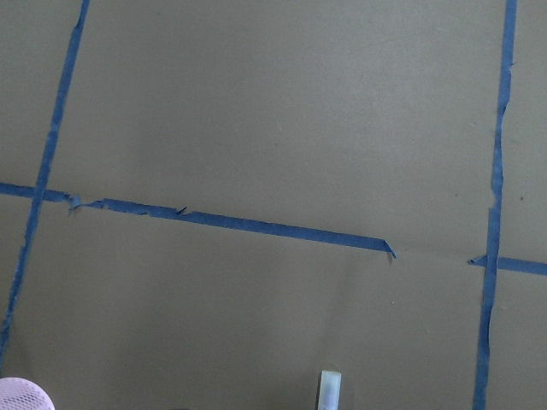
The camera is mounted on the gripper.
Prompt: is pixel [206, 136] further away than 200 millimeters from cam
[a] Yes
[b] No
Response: a

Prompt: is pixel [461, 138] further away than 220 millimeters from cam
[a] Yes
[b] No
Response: a

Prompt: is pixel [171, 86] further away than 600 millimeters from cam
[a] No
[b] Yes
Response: a

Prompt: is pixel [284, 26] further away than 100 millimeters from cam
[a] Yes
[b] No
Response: a

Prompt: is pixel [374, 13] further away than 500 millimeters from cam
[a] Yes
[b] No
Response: b

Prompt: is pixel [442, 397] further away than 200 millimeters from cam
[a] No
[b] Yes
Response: b

